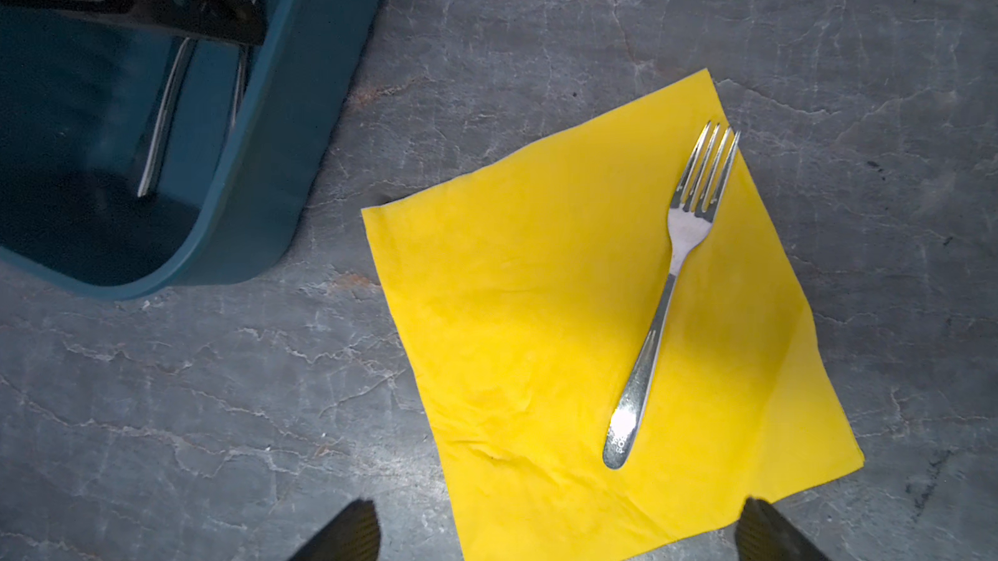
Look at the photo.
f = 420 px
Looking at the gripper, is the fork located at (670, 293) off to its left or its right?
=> right
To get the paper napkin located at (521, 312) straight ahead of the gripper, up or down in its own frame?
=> down
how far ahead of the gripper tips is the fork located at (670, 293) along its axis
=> 0.123 meters
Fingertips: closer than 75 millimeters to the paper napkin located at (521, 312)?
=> no
